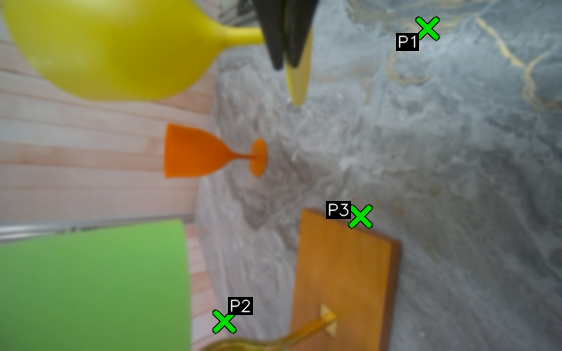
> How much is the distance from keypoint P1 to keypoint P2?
661 mm.
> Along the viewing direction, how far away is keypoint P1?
174 mm.
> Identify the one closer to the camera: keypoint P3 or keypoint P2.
Keypoint P3.
